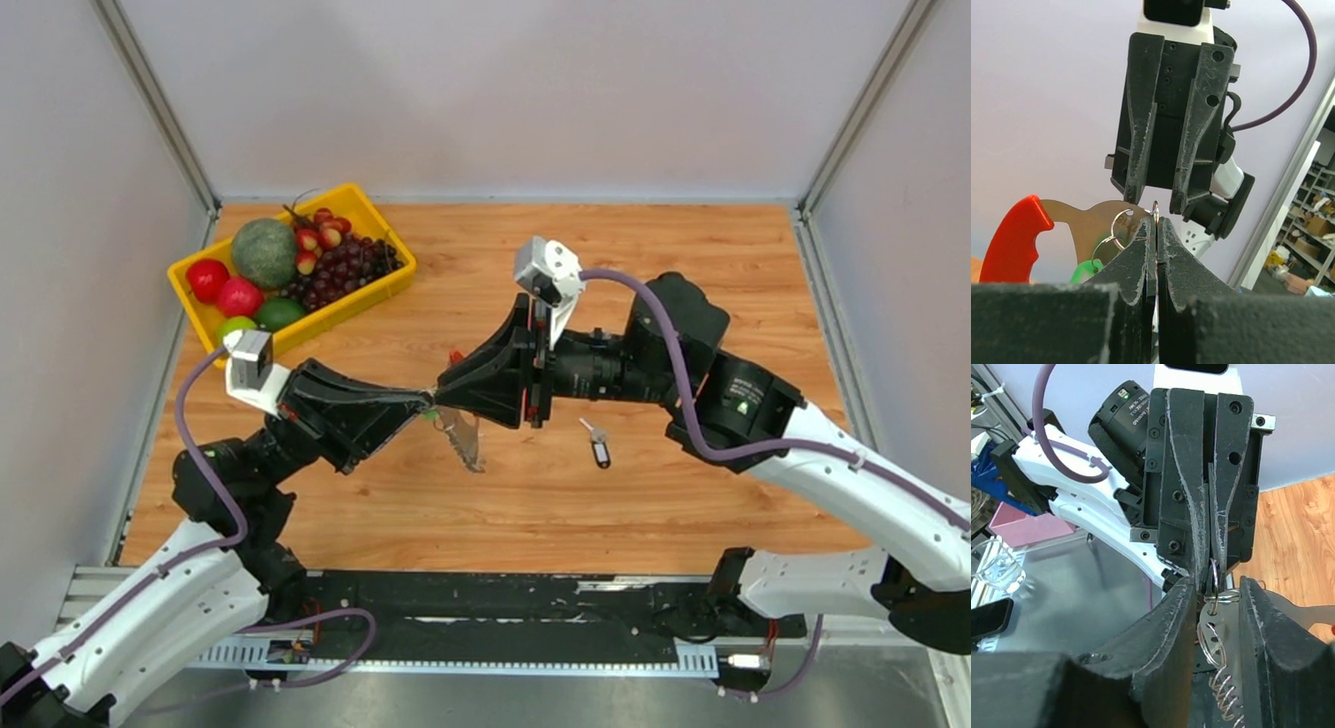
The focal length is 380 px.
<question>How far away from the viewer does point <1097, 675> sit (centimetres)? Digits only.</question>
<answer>4.4</answer>
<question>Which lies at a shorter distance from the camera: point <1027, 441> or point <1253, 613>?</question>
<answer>point <1253, 613></answer>
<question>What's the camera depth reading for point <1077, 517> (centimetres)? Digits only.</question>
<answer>53.0</answer>
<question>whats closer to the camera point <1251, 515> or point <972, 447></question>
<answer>point <1251, 515></answer>
